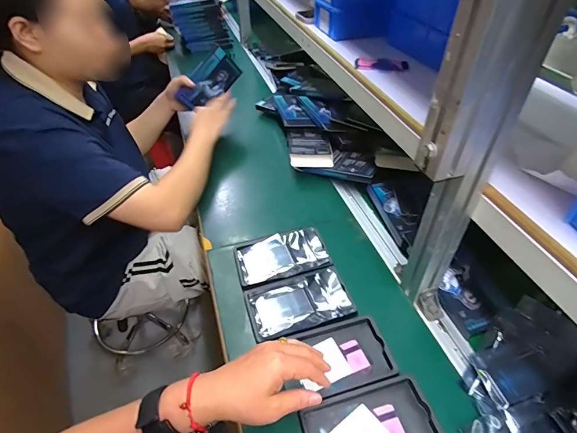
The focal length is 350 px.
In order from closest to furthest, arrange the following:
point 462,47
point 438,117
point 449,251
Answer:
point 462,47 < point 438,117 < point 449,251

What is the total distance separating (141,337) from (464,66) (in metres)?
1.200

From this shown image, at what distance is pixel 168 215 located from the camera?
657 mm

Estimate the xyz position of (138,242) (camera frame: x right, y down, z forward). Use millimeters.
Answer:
(-354, 61, 826)

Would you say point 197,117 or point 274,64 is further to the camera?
point 274,64

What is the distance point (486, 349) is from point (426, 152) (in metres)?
0.302

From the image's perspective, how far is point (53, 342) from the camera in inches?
42.81

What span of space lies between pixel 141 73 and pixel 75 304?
2.910ft

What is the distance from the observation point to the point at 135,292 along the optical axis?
83.9cm

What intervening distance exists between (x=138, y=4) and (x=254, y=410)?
1.577m

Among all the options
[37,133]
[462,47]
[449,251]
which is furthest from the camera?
[37,133]

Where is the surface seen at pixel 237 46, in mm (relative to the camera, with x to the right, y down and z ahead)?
(-195, -656, 1350)

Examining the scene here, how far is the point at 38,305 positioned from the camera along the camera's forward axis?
1017 millimetres

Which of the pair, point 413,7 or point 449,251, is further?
point 413,7

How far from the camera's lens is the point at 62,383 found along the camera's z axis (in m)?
1.126

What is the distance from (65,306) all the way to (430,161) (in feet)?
2.690

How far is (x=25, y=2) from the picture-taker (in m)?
0.521

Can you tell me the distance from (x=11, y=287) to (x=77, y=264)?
13.36 inches

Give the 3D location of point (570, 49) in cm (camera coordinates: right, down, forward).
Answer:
(94.3, -55.7, 116.5)

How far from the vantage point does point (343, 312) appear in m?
0.525

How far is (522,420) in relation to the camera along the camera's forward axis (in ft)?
1.375

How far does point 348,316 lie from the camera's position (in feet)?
1.723
